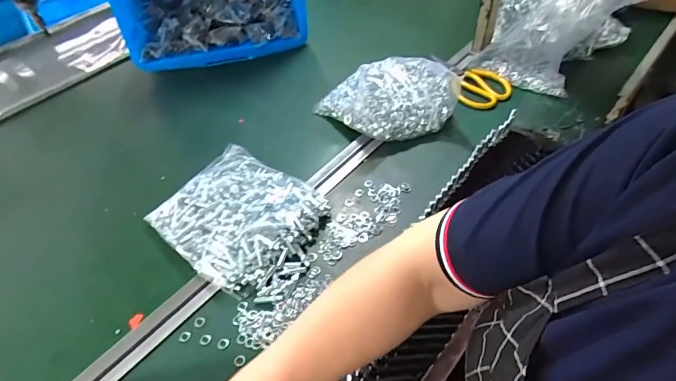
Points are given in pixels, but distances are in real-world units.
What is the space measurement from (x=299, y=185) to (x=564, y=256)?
429 millimetres

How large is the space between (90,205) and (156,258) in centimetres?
32.6

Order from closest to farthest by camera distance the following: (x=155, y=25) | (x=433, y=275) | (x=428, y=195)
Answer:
1. (x=433, y=275)
2. (x=428, y=195)
3. (x=155, y=25)

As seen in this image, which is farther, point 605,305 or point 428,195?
point 428,195

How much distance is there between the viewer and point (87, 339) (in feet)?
1.78

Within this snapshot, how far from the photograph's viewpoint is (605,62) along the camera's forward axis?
34.72 inches

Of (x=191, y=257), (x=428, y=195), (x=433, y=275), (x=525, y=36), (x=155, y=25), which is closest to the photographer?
(x=433, y=275)

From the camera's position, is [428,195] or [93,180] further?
[93,180]

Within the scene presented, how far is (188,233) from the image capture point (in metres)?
0.58

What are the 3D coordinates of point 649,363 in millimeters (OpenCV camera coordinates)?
(147, 81, 195)

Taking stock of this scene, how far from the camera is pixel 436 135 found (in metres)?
0.73

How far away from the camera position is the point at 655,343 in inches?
7.68

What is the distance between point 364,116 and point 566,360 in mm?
519

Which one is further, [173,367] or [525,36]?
[525,36]

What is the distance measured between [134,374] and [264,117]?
48.3 centimetres

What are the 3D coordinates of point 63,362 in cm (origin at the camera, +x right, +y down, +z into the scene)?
(-34.8, 21.7, 52.3)

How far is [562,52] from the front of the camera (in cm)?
79.2

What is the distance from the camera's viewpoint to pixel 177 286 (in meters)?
0.57

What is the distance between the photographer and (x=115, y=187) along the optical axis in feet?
2.73

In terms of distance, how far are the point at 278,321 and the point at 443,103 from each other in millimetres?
459

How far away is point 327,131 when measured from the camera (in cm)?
75.9

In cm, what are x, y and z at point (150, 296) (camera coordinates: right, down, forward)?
(-25.7, 14.5, 56.8)

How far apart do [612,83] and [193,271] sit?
0.94 m
